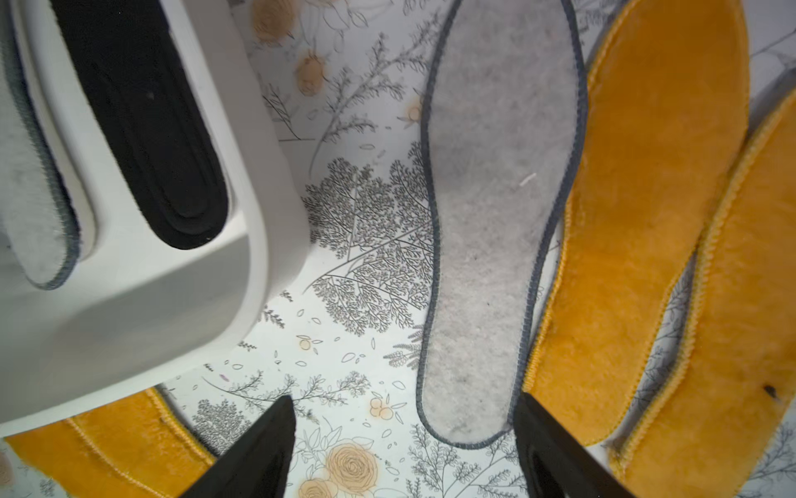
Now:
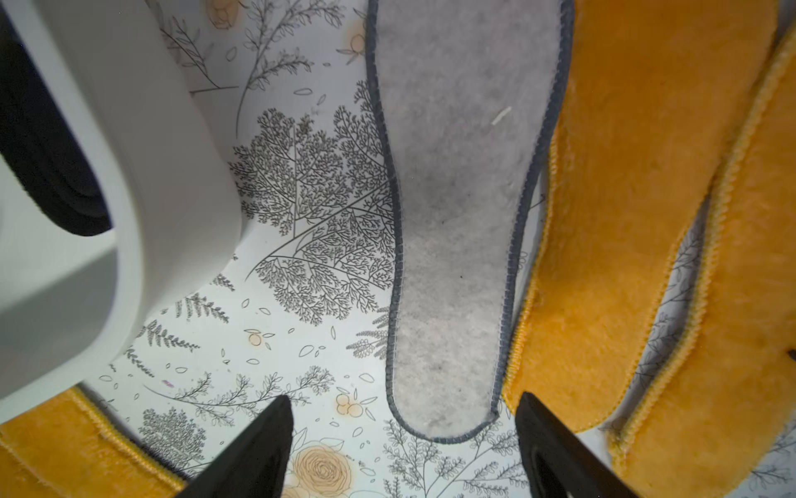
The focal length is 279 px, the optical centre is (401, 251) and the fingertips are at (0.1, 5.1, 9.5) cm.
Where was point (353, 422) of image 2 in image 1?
[384, 424]
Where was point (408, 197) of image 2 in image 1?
[447, 236]
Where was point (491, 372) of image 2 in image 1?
[509, 387]
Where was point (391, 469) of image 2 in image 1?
[413, 470]
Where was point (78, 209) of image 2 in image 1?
[177, 227]
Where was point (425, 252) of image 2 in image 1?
[459, 281]
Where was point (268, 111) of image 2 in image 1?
[337, 160]
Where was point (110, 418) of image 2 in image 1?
[170, 405]
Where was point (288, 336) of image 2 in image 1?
[334, 344]
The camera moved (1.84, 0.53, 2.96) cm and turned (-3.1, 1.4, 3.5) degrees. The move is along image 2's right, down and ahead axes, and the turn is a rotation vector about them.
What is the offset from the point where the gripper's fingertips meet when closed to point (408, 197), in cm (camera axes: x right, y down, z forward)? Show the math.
Match in image 1: (447, 236)
Lens distortion: small
With the camera's turn undone = (447, 236) rotated by (3.1, -1.4, -3.5) degrees = (439, 218)
Parallax in x = 439 - 408 = 31 px
Pixels from centre = 439 - 401 = 38 px
Depth = (focal length * move right - pixels from centre * move ahead) / parallax = (279 * 1.84 - 38 * 2.96) / 31 = (513.36 - 112.48) / 31 = 400.88 / 31 = 12.9 cm
Right of the camera ~ 0.3 cm
Down from the camera ~ -2.3 cm
Offset = (right, down, depth) - fingertips = (0.3, -2.3, 12.9) - (0.1, 5.1, 9.5) = (0.2, -7.4, 3.4) cm
Between the fingers? no
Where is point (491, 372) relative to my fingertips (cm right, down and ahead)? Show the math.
Match in image 1: (509, 387)
Lens distortion: small
With the camera's turn undone = (509, 387) rotated by (3.1, -1.4, -3.5) degrees = (506, 361)
Parallax in x = 506 - 491 = 15 px
Pixels from centre = 506 - 401 = 105 px
Depth = (focal length * move right - pixels from centre * move ahead) / parallax = (279 * 1.84 - 105 * 2.96) / 15 = (513.36 - 310.8) / 15 = 202.56 / 15 = 13.5 cm
Right of the camera ~ 4.4 cm
Down from the camera ~ 5.5 cm
Offset = (right, down, depth) - fingertips = (4.4, 5.5, 13.5) - (0.1, 5.1, 9.5) = (4.3, 0.4, 4.0) cm
Between the fingers? no
